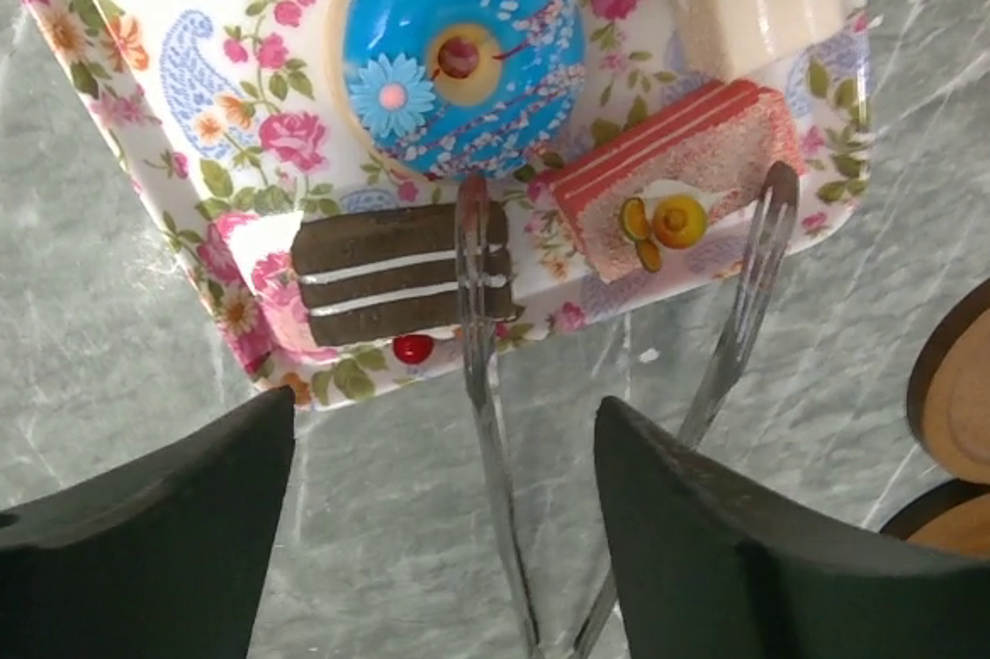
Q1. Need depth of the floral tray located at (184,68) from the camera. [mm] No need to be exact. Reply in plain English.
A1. As far as I can tell, the floral tray located at (184,68) is 188 mm from the camera.

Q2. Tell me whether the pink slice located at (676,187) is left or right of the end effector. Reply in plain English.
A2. The pink slice located at (676,187) is positioned to the gripper's right.

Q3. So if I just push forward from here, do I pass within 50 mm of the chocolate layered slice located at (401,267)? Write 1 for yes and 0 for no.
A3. 1

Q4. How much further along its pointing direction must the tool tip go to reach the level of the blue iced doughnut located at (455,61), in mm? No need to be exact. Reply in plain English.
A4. Along the gripper's pointing direction, the blue iced doughnut located at (455,61) lies ahead of the fingertips by 75 mm.

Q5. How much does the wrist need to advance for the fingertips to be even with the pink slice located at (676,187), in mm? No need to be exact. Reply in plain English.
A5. Ignoring sideways offset, the pink slice located at (676,187) is ahead of the fingertips along the tool axis by 65 mm.

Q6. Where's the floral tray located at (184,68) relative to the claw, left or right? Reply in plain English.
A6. The floral tray located at (184,68) lies to the gripper's left.

